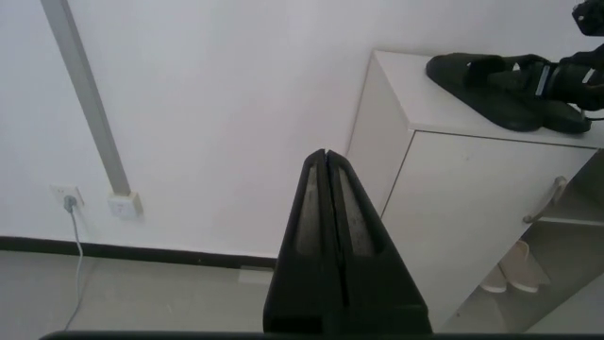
Input: From the camera, how far is pixel x=465, y=256 in millimeters?
Output: 601 mm.
Input: what's the gap in depth from pixel x=444, y=173 to pixel x=311, y=42
In millimeters, please.
Output: 196 mm.
Input: What's the as-the-crow-flies distance from pixel x=195, y=197 to pixel x=444, y=173 in millimeters?
Output: 707 mm.
Input: Need depth of pixel x=191, y=315 from the camera. In millimeters, please.
Output: 988 mm.
Input: I'd like the distance from the camera to pixel x=195, y=197. In millimeters, please.
Output: 919 mm.
Input: For pixel x=53, y=242 and pixel x=454, y=31, whose distance to the camera is larger?
Output: Pixel x=53, y=242.
